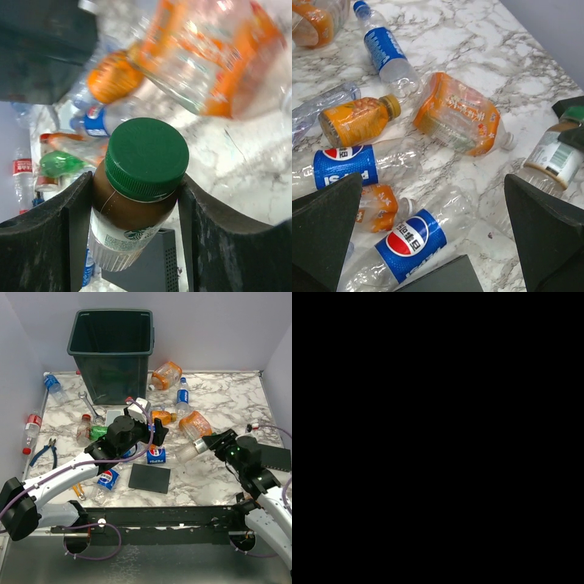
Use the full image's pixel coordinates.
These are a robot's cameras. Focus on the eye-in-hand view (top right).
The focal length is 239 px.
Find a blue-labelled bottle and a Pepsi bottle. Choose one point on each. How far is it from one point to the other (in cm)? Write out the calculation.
Blue-labelled bottle: pixel (383, 48), depth ≈ 40.7 cm
Pepsi bottle: pixel (408, 240), depth ≈ 28.5 cm
Difference across the image ≈ 28.8 cm
Depth difference = 40.7 - 28.5 = 12.2 cm
Total distance = sqrt(difference across the image^2 + depth difference^2) = sqrt(28.8^2 + 12.2^2) = 31.3 cm
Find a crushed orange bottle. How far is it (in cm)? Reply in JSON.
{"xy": [457, 116], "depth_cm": 40.1}
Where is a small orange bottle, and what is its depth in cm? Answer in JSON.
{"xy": [359, 118], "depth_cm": 33.8}
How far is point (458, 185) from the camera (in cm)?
39.9
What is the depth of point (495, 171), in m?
0.431
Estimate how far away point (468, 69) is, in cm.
52.7
